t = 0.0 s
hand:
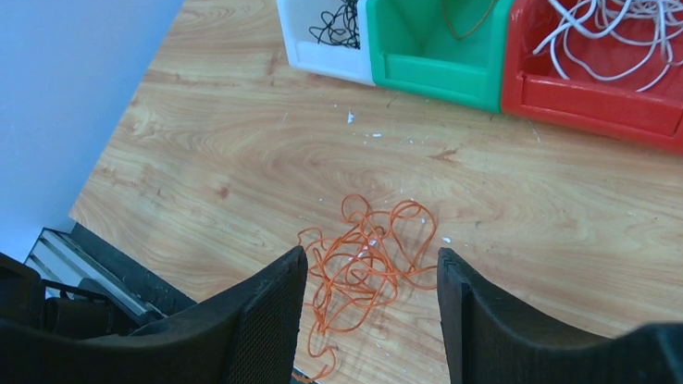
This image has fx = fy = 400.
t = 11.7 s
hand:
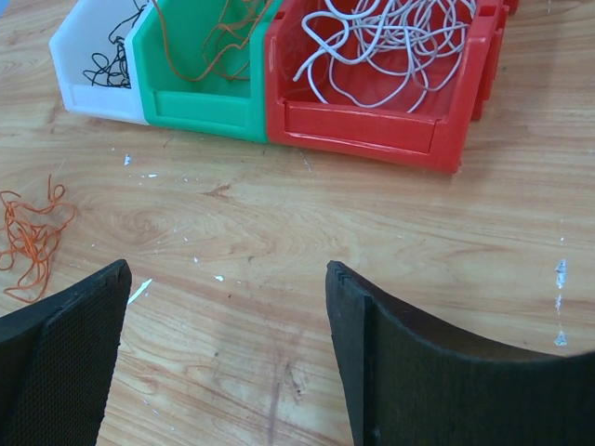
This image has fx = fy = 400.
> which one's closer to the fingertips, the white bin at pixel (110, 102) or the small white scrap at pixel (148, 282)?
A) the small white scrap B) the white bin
A
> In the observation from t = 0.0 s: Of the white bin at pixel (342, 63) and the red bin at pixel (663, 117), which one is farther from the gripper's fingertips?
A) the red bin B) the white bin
B
